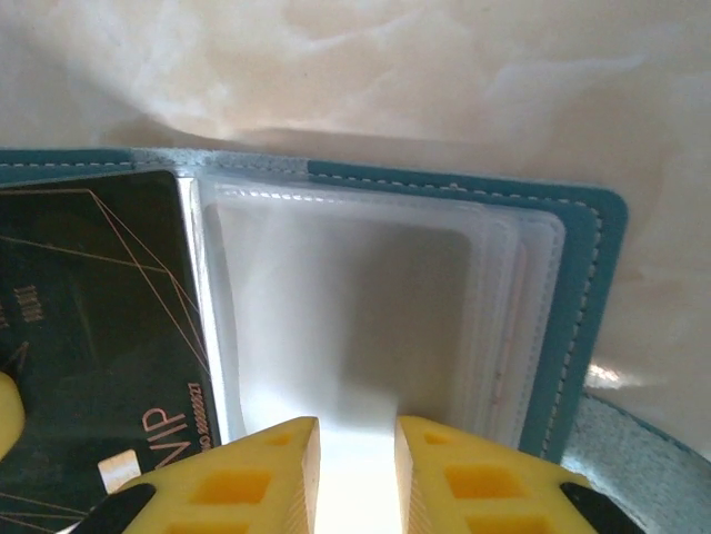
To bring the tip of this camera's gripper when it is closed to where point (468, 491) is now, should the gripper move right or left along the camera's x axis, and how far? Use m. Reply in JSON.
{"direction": "right", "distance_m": 0.018}

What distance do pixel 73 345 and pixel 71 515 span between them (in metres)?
0.04

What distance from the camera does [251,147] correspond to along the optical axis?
94 mm

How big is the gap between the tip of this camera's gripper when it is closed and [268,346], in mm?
28

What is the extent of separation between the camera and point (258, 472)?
0.07 metres

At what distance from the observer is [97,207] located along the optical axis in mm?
86

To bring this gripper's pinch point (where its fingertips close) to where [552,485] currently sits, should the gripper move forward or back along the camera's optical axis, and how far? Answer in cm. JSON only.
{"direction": "back", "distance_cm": 3.1}

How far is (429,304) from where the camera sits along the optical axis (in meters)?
0.09

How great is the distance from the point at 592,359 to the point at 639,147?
0.04 m

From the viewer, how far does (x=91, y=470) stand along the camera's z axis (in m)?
0.10

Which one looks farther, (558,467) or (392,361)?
(392,361)

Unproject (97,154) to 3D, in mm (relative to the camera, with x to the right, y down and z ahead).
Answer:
(-56, -25, 94)

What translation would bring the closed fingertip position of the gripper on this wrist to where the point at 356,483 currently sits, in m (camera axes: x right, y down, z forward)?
(-0.001, 0.016, 0.013)

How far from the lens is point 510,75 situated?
72 millimetres

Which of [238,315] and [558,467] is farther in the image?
[238,315]

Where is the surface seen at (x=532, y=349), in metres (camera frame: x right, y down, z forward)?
(0.033, 0.015, 0.082)

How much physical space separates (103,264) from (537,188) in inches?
3.37

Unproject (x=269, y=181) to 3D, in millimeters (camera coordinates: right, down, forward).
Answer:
(-17, -18, 87)

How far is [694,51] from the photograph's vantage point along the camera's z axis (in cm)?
6.2

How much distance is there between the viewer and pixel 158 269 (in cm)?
9.4

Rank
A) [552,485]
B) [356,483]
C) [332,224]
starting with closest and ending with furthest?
1. [552,485]
2. [332,224]
3. [356,483]

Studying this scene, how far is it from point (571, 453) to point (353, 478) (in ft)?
0.16

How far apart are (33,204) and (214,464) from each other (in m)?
0.06

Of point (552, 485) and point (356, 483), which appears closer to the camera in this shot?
point (552, 485)

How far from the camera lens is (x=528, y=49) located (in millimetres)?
69

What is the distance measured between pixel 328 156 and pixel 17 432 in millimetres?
87

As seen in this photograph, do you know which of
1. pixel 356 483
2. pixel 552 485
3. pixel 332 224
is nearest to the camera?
pixel 552 485
